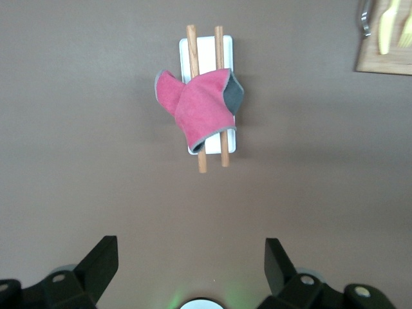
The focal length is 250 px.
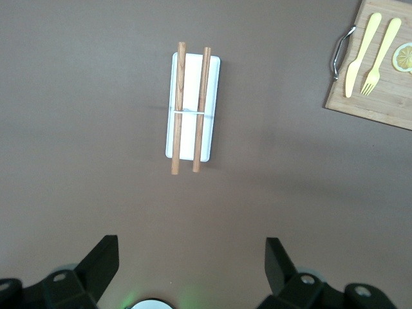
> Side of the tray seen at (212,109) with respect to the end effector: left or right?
right
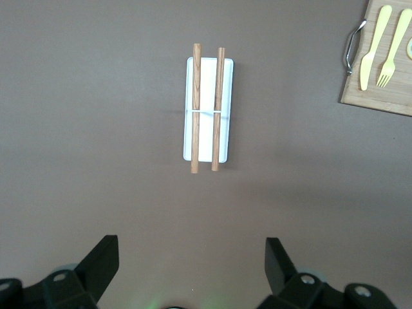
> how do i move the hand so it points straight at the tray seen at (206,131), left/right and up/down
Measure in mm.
right: 6, up: 85
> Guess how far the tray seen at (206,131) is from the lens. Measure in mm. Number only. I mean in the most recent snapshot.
580
